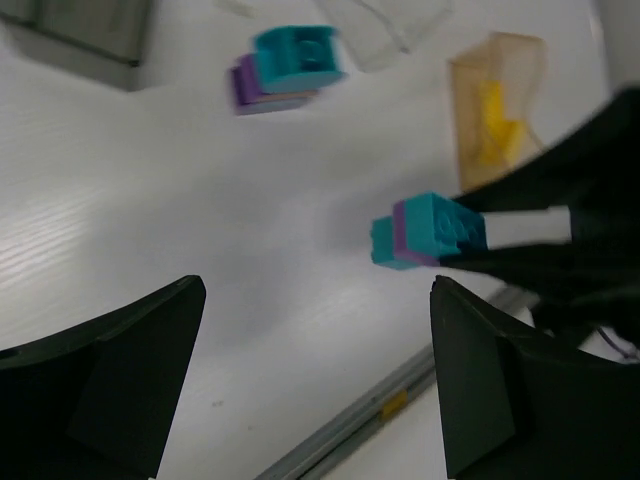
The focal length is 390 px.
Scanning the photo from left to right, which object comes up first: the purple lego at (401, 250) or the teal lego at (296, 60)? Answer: the teal lego
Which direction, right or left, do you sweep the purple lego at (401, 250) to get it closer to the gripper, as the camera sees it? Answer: left
